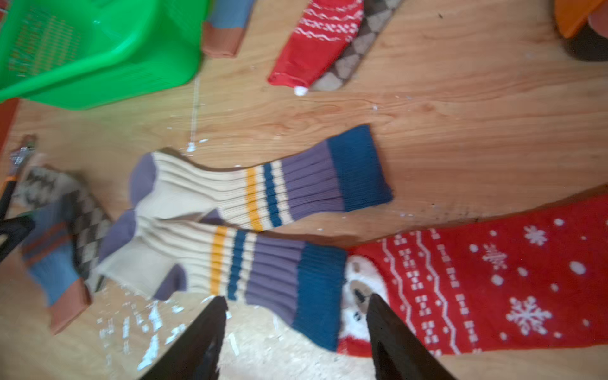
how far till the fingertips are even with the red snowflake sock at 503,284
Answer in a sentence. The forward distance from the fingertips along the approach axis to the red snowflake sock at 503,284 is 4.4cm.
What's the lateral misalignment of the red snowflake sock at 503,284 relative to the jaws? Answer in a sentence. Relative to the jaws, the side-to-side position of the red snowflake sock at 503,284 is 14.4cm right.
How distant is the striped sock at 330,178 from the gripper fingertips? Answer in a sentence. The gap between the jaw tips and the striped sock at 330,178 is about 13.1cm.
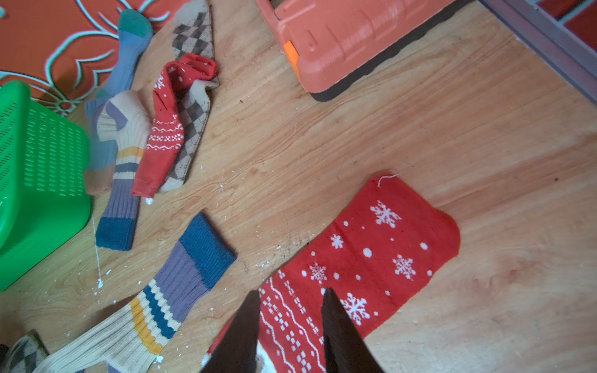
how far till the fingertips are even with the green basket at 44,145
Answer in a sentence. The forward distance from the fingertips along the approach axis to the green basket at 44,145 is 23.8cm.
What's the lateral misalignment of the green basket at 44,145 relative to the jaws? Answer in a sentence. Relative to the jaws, the side-to-side position of the green basket at 44,145 is 37.6cm left.
How distant is the red sock at 196,67 from the gripper fingertips? Answer in a sentence. The gap between the jaw tips and the red sock at 196,67 is about 31.0cm.
